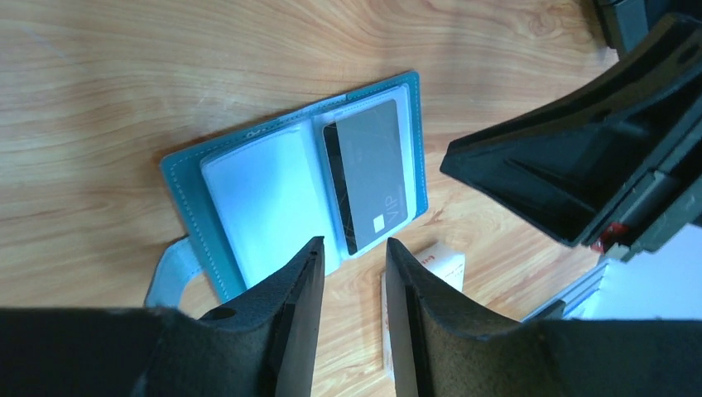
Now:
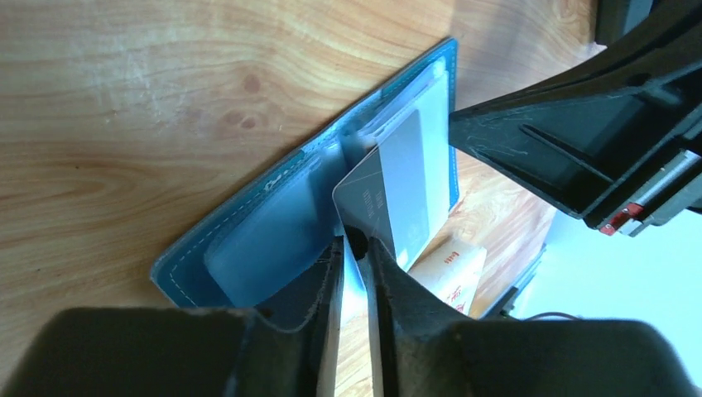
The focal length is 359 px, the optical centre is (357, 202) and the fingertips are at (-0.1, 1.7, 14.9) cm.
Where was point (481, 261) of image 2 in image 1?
[460, 265]
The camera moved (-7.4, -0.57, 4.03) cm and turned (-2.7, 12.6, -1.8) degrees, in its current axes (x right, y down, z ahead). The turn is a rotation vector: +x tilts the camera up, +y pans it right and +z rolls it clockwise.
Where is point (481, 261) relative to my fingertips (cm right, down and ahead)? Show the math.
Same point in image 1: (460, 265)
Lens distortion: small
Corrected for the turn = (460, 265) rotated by (2.7, -12.6, 1.8) degrees = (376, 248)
Parallax in x = 376 - 481 = -105 px
Pixels from centre = 376 - 357 = 19 px
Depth = (focal length · move right - pixels from centre · move ahead) / parallax = (359 · (-7.4) - 19 · 4.03) / (-105) = (-2656.6 - 76.57) / (-105) = -2733.17 / (-105) = 26.0 cm
Right of the camera = (x - centre x) · depth / focal length = (481 - 357) · 26.0 / 359 = 9.0 cm
Down from the camera = (y - centre y) · depth / focal length = (261 - 202) · 26.0 / 359 = 4.3 cm
Offset = (right, down, depth) - fingertips = (9.0, 4.3, 26.0) - (-0.1, 1.7, 14.9) = (9.1, 2.6, 11.1) cm
Between the fingers? no
